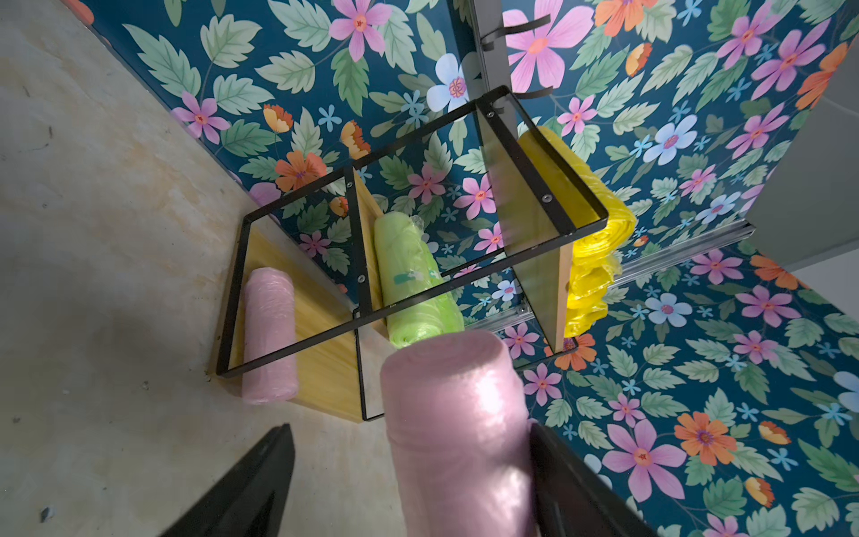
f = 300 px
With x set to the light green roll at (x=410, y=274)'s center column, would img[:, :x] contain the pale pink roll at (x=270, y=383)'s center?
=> Yes
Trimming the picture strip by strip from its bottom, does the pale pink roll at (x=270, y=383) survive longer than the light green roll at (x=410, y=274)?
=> No
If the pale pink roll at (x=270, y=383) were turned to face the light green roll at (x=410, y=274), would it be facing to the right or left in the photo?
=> Right
